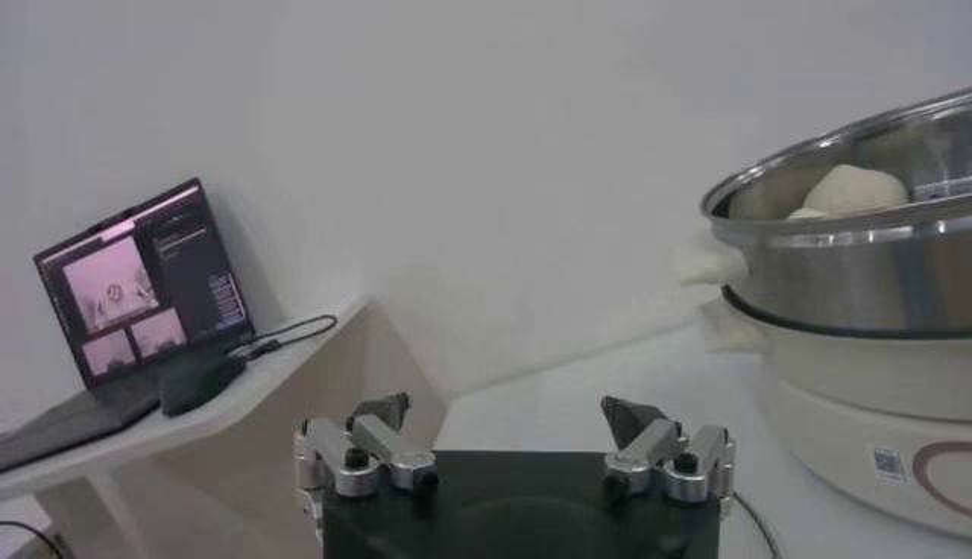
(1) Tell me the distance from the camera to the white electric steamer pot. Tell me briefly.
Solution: 27.6 cm, roughly.
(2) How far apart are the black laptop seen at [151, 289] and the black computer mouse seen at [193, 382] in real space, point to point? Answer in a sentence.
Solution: It's about 36.9 cm.
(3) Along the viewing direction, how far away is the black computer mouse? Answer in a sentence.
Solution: I'd say 51.6 cm.
